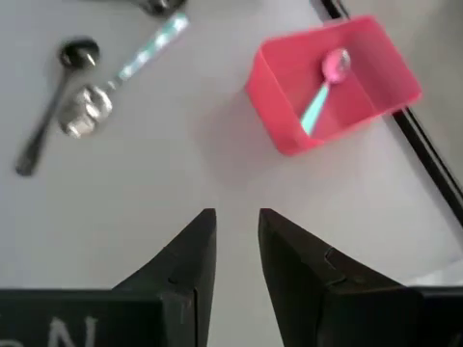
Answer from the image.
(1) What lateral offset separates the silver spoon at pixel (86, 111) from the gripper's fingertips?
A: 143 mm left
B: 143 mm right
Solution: A
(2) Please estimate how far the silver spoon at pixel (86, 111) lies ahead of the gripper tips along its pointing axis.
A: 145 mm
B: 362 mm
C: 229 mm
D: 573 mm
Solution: C
